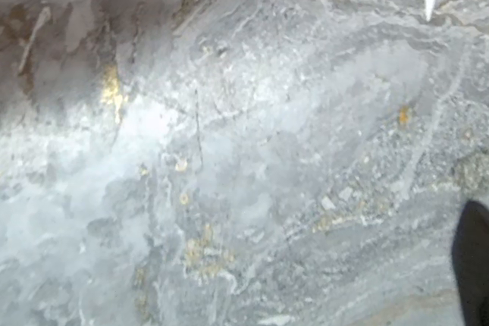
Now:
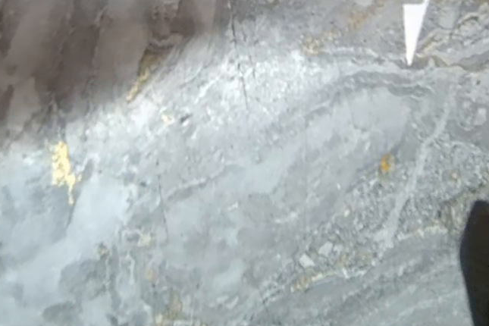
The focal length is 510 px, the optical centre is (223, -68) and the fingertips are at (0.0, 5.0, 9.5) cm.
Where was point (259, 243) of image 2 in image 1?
[285, 181]
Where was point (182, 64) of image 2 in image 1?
out of view
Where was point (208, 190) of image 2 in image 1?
[240, 123]
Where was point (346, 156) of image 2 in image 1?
[367, 104]
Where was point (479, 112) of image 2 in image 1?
out of view
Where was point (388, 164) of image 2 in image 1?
[406, 116]
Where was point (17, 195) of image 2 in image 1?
[70, 109]
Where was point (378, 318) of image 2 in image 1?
[393, 270]
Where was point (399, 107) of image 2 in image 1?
[418, 61]
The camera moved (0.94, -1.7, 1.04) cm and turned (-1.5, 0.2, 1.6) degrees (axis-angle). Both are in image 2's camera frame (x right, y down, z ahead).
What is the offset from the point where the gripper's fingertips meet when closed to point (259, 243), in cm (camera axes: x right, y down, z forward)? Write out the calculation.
In image 1: (285, 181)
Lens distortion: small
Corrected for the turn = (285, 181) rotated by (1.5, -0.2, -1.6) degrees = (289, 163)
Disparity in y = 163 − 243 = -80 px
Pixels from centre = 163 − (-68) = 231 px
Depth = (focal length × move down − pixels from centre × move ahead) ÷ disparity = (510 × (-1.7) − 231 × 1.04) ÷ (-80) = (-867 − 240.24) ÷ (-80) = -1107.24 ÷ (-80) = 13.8 cm
Right of the camera ≈ 1.0 cm
Down from the camera ≈ 7.8 cm
From the fingertips = (right, down, depth) − fingertips = (1.0, 7.8, 13.8) − (0.0, 5.0, 9.5) = (1.0, 2.8, 4.3) cm
Would closing now pinch that exact spot? no
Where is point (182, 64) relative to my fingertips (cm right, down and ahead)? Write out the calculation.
In image 1: out of view, so can't triangulate
Depth by eye ≈ 12.2 cm
Right of the camera ≈ -1.0 cm
Down from the camera ≈ 2.9 cm
From the fingertips = (right, down, depth) − fingertips = (-1.0, 2.9, 12.2) − (0.0, 5.0, 9.5) = (-1.0, -2.1, 2.7) cm
Would closing now pinch that exact spot? no
